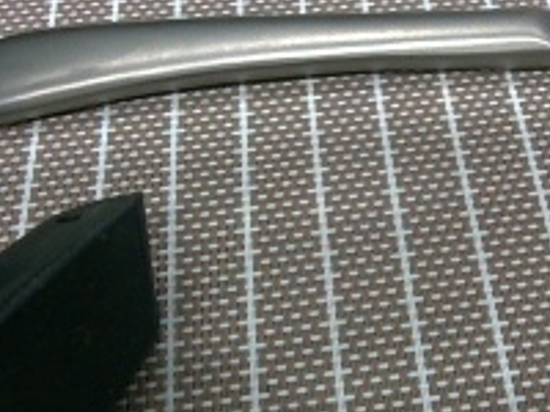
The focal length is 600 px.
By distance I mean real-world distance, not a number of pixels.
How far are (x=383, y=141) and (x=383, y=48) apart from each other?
1.8 cm

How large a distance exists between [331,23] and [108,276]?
2.50 inches

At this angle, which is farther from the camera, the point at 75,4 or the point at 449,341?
the point at 75,4

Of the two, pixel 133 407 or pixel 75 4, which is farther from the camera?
pixel 75 4

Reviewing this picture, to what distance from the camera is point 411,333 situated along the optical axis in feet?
0.301

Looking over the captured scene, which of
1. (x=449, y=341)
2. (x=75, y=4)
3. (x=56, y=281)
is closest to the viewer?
(x=56, y=281)

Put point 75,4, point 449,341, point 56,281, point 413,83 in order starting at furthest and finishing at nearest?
1. point 75,4
2. point 413,83
3. point 449,341
4. point 56,281

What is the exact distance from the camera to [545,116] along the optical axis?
103 millimetres

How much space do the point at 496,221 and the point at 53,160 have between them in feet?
0.259

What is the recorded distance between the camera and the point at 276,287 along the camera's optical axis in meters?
0.098

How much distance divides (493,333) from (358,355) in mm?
21

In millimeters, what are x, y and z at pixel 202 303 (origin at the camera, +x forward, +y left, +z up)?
(99, 11, -16)

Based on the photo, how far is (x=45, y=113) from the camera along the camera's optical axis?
0.387 ft

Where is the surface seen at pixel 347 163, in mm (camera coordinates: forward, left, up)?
(106, -13, 8)

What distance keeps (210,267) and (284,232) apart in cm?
1.3

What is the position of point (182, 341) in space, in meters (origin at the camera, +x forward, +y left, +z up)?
(0.097, 0.014, -0.021)

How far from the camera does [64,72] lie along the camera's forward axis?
11.6 centimetres

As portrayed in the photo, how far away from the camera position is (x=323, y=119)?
11.0 cm

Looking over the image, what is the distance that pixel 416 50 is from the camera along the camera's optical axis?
109mm

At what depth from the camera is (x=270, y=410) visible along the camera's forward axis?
91mm

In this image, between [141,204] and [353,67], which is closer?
[141,204]

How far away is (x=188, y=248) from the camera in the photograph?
0.341 feet

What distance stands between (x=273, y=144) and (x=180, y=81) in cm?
2.2
